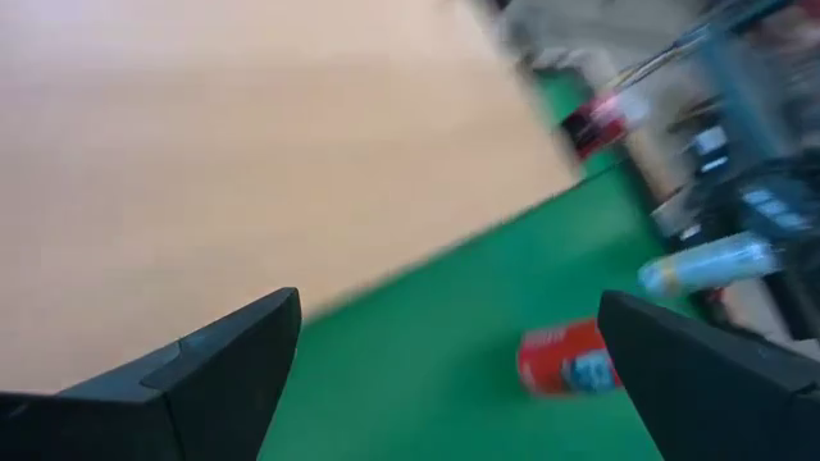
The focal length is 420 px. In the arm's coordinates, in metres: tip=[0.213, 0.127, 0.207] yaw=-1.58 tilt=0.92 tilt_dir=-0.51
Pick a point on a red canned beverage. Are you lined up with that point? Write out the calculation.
Red canned beverage: pixel (565, 363)
Going straight down, the gripper lands at: (348, 343)
Gap right in the picture ≈ 0.239 m
Gap up in the picture ≈ 0.018 m (as if seen from straight overhead; perspective puts the point's pixel below the landing spot)
Picture right, in the arm's axes = (cos(yaw), sin(yaw)) = (cos(-1.58), sin(-1.58)) = (-0.009, -1.000)
Picture up, in the arm's axes = (-sin(yaw), cos(yaw)) = (1.000, -0.009)
Move = gap right * picture right + gap up * picture up = 0.239 * (-0.009, -1.000) + 0.018 * (1.000, -0.009) = (0.016, -0.239) m
Target = tip + move = (0.213, 0.127) + (0.016, -0.239) = (0.229, -0.112) m
Distance to move = sqrt(0.016^2 + (-0.239)^2) = 0.240 m
Lined up (within 0.02 m)? 0.240 >= 0.02, so no
